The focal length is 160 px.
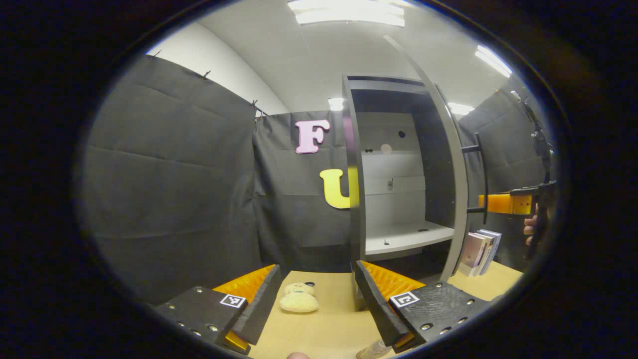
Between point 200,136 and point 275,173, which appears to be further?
point 275,173

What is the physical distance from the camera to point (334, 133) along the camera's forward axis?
1.17m

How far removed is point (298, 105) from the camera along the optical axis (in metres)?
2.75

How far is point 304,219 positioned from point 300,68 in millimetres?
2337

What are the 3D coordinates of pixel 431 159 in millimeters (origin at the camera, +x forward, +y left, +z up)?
(568, -502, 111)

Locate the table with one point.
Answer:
[329, 334]

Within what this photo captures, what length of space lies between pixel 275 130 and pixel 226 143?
0.44 m

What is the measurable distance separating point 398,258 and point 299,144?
1.07 m

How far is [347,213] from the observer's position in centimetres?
102.6

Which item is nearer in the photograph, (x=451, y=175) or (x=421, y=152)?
(x=451, y=175)

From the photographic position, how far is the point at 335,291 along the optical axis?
60.3 cm

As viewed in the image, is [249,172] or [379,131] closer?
[379,131]

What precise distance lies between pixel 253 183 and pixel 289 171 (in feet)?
0.89

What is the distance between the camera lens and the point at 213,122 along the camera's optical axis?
774 millimetres

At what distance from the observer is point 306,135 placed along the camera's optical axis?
3.874ft

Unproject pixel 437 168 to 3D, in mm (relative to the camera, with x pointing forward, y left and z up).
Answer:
(528, -501, 65)

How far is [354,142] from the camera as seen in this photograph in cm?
41.3

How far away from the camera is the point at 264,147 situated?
1117 millimetres
